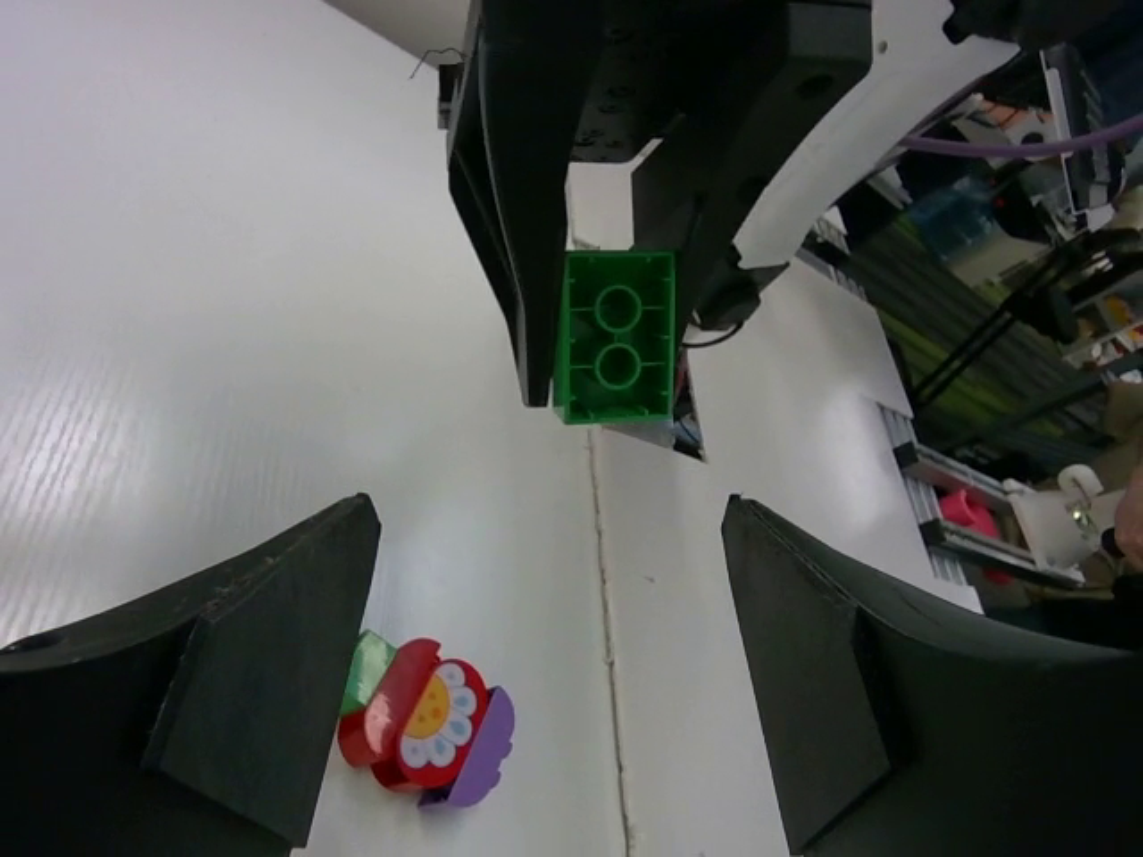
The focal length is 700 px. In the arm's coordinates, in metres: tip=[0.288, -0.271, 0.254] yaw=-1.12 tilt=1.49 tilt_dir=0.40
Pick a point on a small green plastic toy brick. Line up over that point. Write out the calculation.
Small green plastic toy brick: pixel (617, 307)
Where the gripper would land: (255, 728)
Error right in the picture ≈ 0.022 m
Error up in the picture ≈ 0.073 m
Picture right, in the arm's axes = (cos(yaw), sin(yaw)) = (cos(-1.12), sin(-1.12)) = (0.436, -0.900)
Picture up, in the arm's axes = (-sin(yaw), cos(yaw)) = (0.900, 0.436)
Move = error right × picture right + error up × picture up = 0.022 × (0.436, -0.900) + 0.073 × (0.900, 0.436) = (0.075, 0.012) m
Goal = tip + move = (0.288, -0.271) + (0.075, 0.012) = (0.363, -0.259) m
Length of the move = √(0.075² + 0.012²) = 0.076 m
Lined up before the move (within 0.02 m)? 0.076 ≥ 0.02, so no
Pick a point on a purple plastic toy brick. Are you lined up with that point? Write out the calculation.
Purple plastic toy brick: pixel (477, 777)
Where the gripper would land: (255, 728)
Error right in the picture ≈ 0.105 m
Error up in the picture ≈ -0.015 m
Picture right, in the arm's axes = (cos(yaw), sin(yaw)) = (cos(-1.12), sin(-1.12)) = (0.436, -0.900)
Picture up, in the arm's axes = (-sin(yaw), cos(yaw)) = (0.900, 0.436)
Move = error right × picture right + error up × picture up = 0.105 × (0.436, -0.900) + (-0.015) × (0.900, 0.436) = (0.032, -0.101) m
Goal = tip + move = (0.288, -0.271) + (0.032, -0.101) = (0.320, -0.372) m
Length of the move = √(0.032² + (-0.101)²) = 0.106 m
Lined up (within 0.02 m)? 0.106 ≥ 0.02, so no
